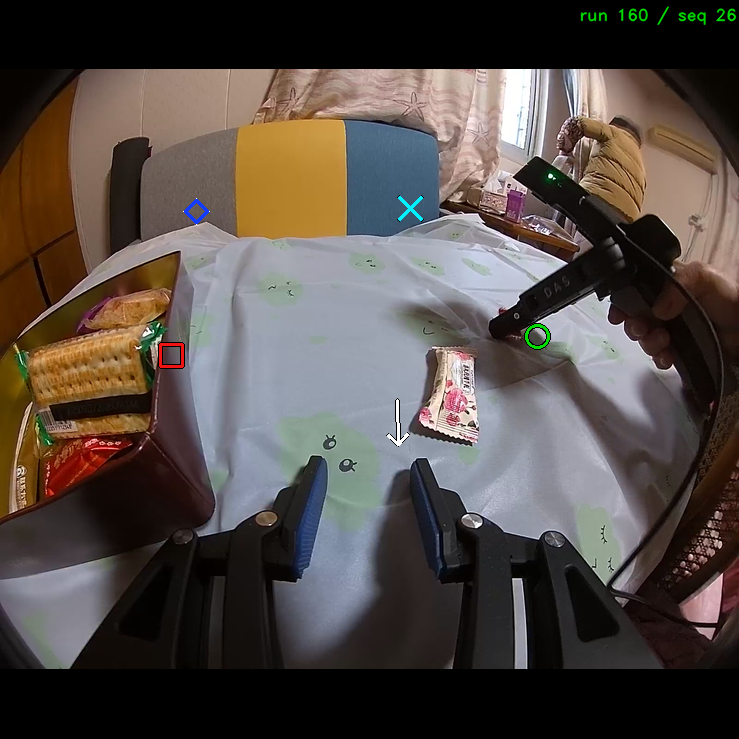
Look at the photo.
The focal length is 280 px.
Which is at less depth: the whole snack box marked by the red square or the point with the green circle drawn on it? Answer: the whole snack box marked by the red square
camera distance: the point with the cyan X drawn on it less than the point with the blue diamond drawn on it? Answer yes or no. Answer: no
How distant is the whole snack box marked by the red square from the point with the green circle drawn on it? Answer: 30.0 centimetres
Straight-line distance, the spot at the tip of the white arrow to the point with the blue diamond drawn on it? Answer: 101.4 centimetres
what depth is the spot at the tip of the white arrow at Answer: 14.0 centimetres
